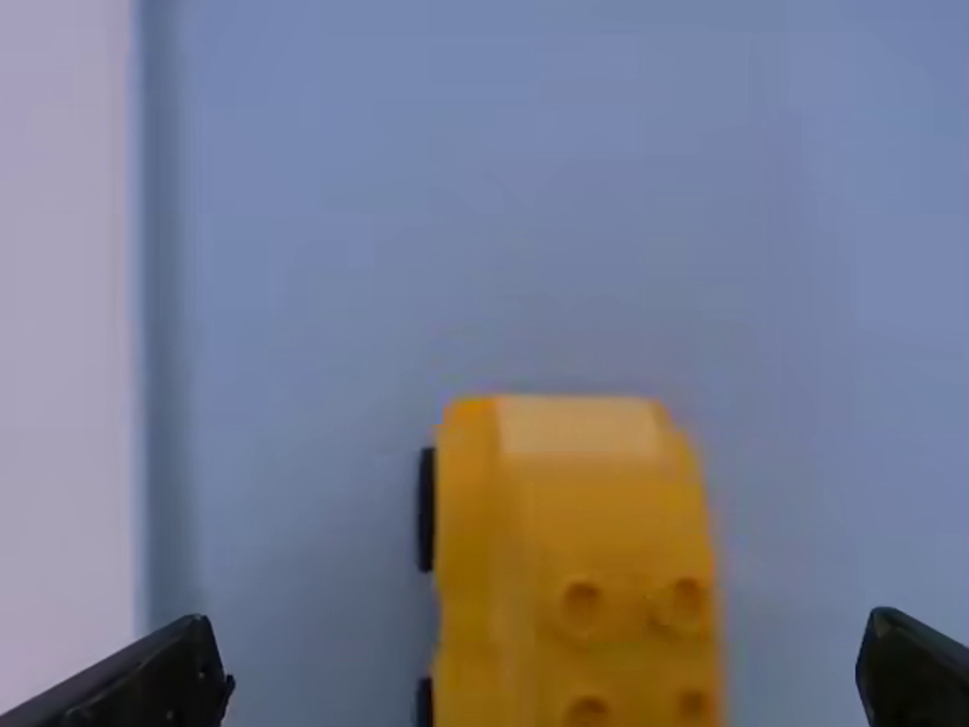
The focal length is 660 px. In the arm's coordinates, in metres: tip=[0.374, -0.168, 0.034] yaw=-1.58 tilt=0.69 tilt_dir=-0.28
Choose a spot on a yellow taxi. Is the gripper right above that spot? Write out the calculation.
Yellow taxi: pixel (577, 620)
Where the gripper would land: (516, 632)
Offset right in the picture ~ 0.010 m
Offset up in the picture ~ 0.002 m
Picture right, in the arm's axes = (cos(yaw), sin(yaw)) = (cos(-1.58), sin(-1.58)) = (-0.009, -1.000)
Picture up, in the arm's axes = (-sin(yaw), cos(yaw)) = (1.000, -0.009)
Move = offset right * picture right + offset up * picture up = 0.010 * (-0.009, -1.000) + 0.002 * (1.000, -0.009) = (0.002, -0.010) m
Target = tip + move = (0.374, -0.168) + (0.002, -0.010) = (0.376, -0.178) m
Length of the move = sqrt(0.002**2 + (-0.010)**2) = 0.010 m
Lined up (within 0.02 m)? 0.010 < 0.02, so yes
